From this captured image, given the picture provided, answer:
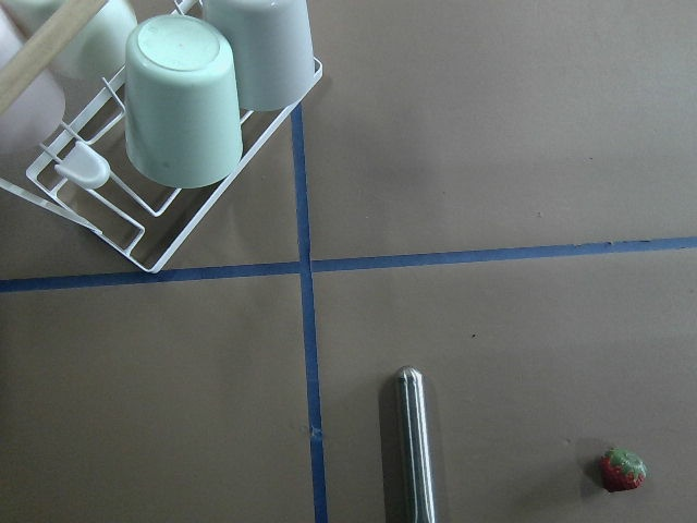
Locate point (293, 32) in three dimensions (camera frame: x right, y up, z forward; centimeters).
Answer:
(-3.4, 14.1, 30.8)

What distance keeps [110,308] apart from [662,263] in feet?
1.54

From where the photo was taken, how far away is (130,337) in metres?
0.41

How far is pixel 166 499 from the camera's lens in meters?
0.39

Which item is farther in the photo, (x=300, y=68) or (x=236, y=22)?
(x=300, y=68)

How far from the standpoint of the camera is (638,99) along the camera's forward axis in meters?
0.46

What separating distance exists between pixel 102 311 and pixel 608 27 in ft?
1.68

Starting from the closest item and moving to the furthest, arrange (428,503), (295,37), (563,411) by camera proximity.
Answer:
1. (295,37)
2. (428,503)
3. (563,411)

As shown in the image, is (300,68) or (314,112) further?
(314,112)

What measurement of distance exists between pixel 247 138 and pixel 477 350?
0.865 ft

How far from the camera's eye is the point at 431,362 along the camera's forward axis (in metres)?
0.42

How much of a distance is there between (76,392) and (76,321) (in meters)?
0.06

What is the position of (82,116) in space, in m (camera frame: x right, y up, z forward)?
(-0.221, 0.123, 0.420)

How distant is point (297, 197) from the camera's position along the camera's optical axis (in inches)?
16.92

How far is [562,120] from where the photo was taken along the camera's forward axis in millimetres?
454

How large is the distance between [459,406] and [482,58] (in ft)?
1.01

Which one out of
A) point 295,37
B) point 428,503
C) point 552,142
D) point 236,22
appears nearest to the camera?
point 236,22

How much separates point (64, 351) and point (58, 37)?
0.24 meters

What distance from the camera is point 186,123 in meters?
0.29

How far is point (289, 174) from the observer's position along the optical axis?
1.417 feet

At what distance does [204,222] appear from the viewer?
42.2 cm

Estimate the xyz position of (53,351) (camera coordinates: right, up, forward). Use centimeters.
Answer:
(-23.4, -6.9, 40.1)

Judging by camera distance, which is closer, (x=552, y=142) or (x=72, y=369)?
(x=72, y=369)
